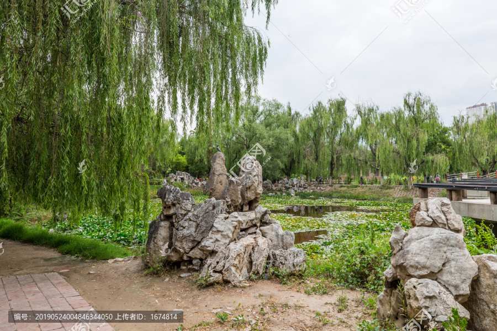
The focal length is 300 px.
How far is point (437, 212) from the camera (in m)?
2.941
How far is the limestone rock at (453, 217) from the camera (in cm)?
295.7
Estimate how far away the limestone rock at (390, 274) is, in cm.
300.6
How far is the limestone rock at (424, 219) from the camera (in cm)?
297.1
